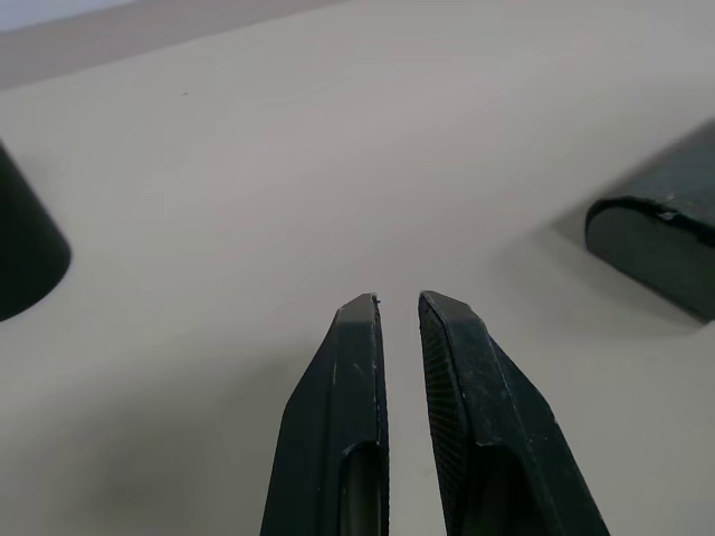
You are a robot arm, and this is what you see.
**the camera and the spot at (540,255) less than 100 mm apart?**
no

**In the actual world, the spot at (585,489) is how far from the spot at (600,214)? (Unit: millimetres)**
148 mm

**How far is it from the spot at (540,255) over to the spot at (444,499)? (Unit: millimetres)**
138 mm

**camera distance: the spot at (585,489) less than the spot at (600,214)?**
yes

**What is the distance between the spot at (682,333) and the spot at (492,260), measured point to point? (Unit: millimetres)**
72 mm

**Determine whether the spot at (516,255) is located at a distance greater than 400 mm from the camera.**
no

